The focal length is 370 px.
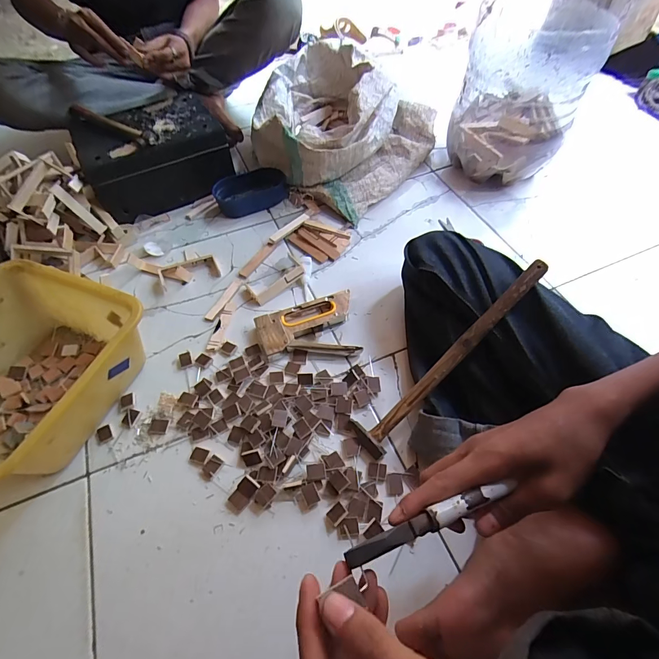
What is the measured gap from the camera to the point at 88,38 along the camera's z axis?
673mm

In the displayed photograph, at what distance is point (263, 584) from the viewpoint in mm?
420

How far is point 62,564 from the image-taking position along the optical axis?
43.3 cm

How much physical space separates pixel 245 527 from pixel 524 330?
1.393 ft

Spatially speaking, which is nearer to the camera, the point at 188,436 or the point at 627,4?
the point at 188,436

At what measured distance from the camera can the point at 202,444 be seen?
0.511 meters

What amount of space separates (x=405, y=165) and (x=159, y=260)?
56.1 centimetres

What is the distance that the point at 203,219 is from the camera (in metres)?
0.777

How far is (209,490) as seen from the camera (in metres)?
0.479

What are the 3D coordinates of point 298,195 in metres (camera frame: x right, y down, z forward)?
(-0.067, -0.294, 0.801)

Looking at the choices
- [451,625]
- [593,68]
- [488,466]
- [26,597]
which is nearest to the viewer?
[488,466]

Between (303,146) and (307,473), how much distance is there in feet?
1.931

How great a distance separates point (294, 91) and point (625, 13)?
1.024 m

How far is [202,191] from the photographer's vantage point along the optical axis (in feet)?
2.605

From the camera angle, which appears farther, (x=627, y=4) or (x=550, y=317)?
(x=627, y=4)

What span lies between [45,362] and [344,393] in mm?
477

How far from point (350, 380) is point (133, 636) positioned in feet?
1.265

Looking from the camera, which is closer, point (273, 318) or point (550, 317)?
point (550, 317)

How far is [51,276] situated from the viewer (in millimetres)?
530

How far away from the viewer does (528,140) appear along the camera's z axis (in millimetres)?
726

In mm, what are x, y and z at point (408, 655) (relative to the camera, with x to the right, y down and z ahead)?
(39, 162, 181)

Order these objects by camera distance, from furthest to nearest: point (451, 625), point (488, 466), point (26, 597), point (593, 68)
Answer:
point (593, 68) > point (26, 597) > point (451, 625) > point (488, 466)

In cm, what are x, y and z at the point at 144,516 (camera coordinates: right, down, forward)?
(-23.5, 23.7, 46.3)
